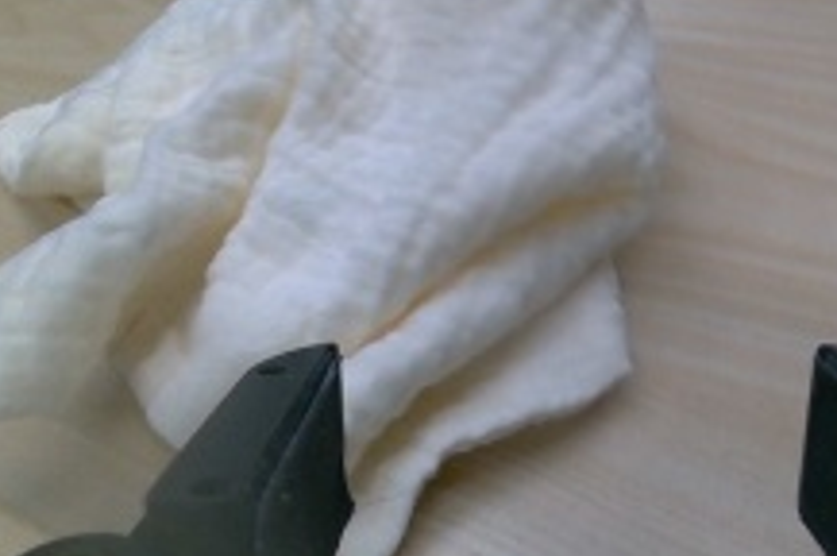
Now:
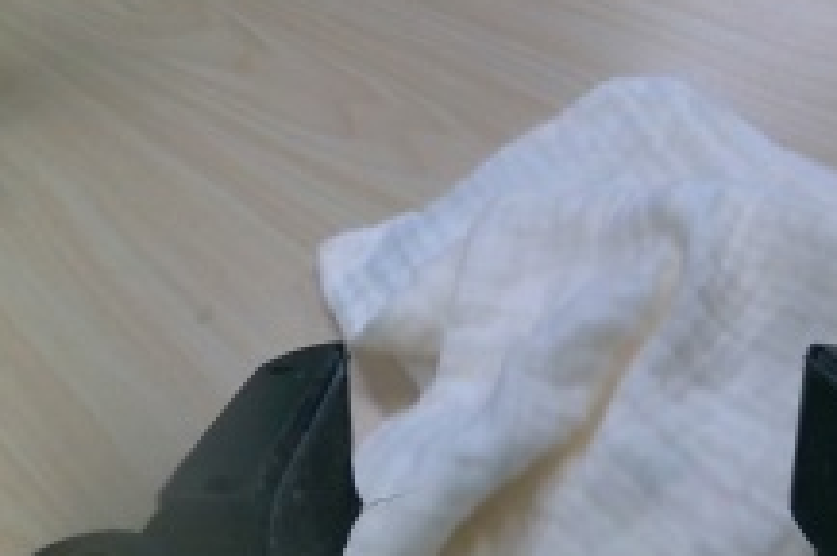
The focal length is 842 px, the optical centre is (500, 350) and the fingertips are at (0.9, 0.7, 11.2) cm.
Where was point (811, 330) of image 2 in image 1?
[440, 51]
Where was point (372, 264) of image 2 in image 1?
[41, 128]
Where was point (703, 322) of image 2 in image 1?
[341, 69]
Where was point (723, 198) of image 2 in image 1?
out of view
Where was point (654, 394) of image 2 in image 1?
[302, 144]
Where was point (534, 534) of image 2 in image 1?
[202, 297]
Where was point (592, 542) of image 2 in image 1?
[253, 283]
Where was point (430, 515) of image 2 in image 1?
[78, 285]
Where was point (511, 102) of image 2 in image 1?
out of view
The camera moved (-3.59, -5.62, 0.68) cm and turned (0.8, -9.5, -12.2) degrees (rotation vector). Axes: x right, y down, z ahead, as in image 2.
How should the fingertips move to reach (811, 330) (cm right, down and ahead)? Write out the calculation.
Same point in image 1: (440, 51)
Lens distortion: small
Without the rotation = (440, 51) rotated by (-0.8, 9.5, 12.2) degrees = (643, 71)
Parallax in y = 71 - 330 = -259 px
Pixels from centre = 71 - 350 = -279 px
Depth = (focal length * move down - pixels from centre * move ahead) / parallax = (842 * (-5.62) - (-279) * 0.68) / (-259) = (-4732.04 - (-189.72)) / (-259) = -4542.32 / (-259) = 17.5 cm
Right of the camera = (x - centre x) * depth / focal length = (811 - 500) * 17.5 / 842 = 6.5 cm
Down from the camera = (y - centre y) * depth / focal length = (330 - 350) * 17.5 / 842 = -0.4 cm
Offset = (right, down, depth) - fingertips = (6.5, -0.4, 17.5) - (0.9, 0.7, 11.2) = (5.6, -1.1, 6.3) cm
Would closing now pinch that exact spot? no
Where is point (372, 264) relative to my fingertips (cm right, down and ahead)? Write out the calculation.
Same point in image 1: (41, 128)
Lens distortion: small
Without the rotation = (41, 128) rotated by (-0.8, 9.5, 12.2) degrees = (259, 83)
Parallax in y = 83 - 264 = -181 px
Pixels from centre = 83 - 350 = -267 px
Depth = (focal length * move down - pixels from centre * move ahead) / parallax = (842 * (-5.62) - (-267) * 0.68) / (-181) = (-4732.04 - (-181.56)) / (-181) = -4550.48 / (-181) = 25.1 cm
Right of the camera = (x - centre x) * depth / focal length = (372 - 500) * 25.1 / 842 = -3.8 cm
Down from the camera = (y - centre y) * depth / focal length = (264 - 350) * 25.1 / 842 = -2.6 cm
Offset = (right, down, depth) - fingertips = (-3.8, -2.6, 25.1) - (0.9, 0.7, 11.2) = (-4.7, -3.3, 13.9) cm
Would closing now pinch that exact spot? no
